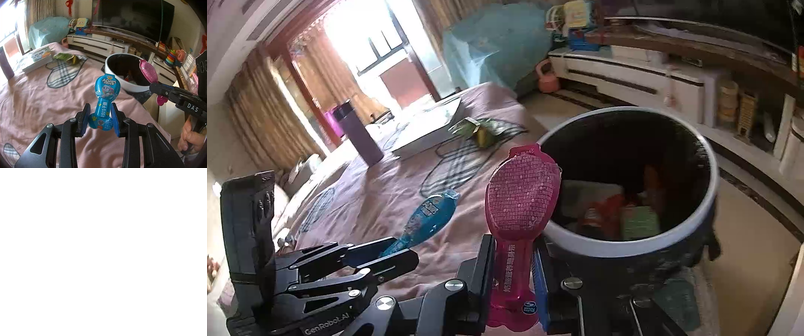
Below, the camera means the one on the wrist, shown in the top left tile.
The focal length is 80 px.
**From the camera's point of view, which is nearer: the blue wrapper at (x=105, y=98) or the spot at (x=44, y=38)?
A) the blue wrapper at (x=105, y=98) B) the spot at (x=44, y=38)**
A

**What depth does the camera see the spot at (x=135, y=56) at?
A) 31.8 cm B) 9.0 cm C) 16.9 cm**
A

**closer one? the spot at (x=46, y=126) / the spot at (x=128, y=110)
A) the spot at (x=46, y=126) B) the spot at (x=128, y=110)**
A

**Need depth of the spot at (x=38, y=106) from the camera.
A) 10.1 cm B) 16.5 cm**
B

